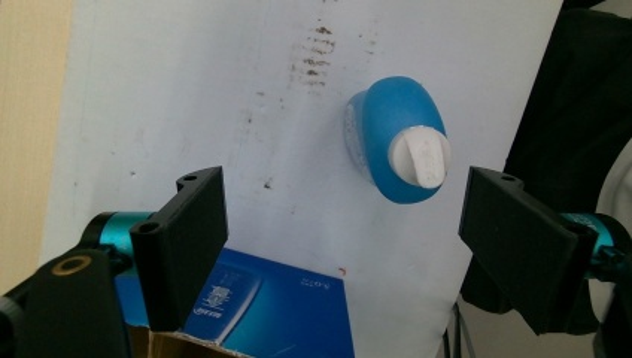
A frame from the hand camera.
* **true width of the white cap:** 3.2 centimetres
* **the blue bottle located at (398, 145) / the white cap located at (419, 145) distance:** 1.1 centimetres
